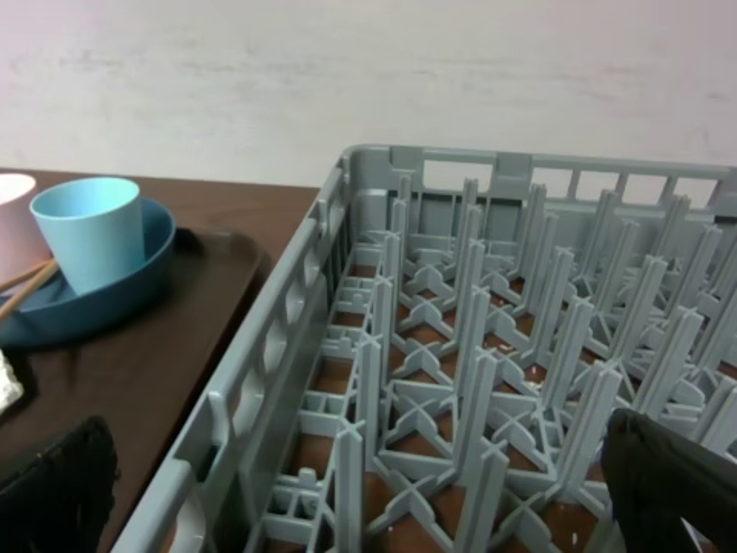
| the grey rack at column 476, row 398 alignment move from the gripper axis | 0.060 m right, 0.079 m down. |
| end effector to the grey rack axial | 0.117 m. |
